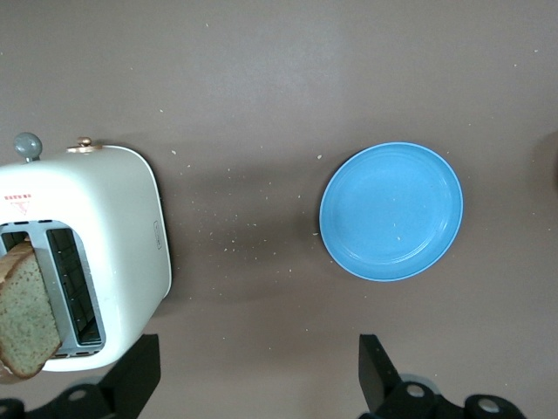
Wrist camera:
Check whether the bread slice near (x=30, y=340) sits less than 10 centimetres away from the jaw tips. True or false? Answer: False
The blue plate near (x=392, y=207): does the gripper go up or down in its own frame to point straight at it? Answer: Up
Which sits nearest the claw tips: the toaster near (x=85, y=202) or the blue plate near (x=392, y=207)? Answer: toaster
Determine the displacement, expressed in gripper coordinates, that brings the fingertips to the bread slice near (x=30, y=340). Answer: Left 22.0 centimetres, then down 6.6 centimetres, then forward 13.6 centimetres
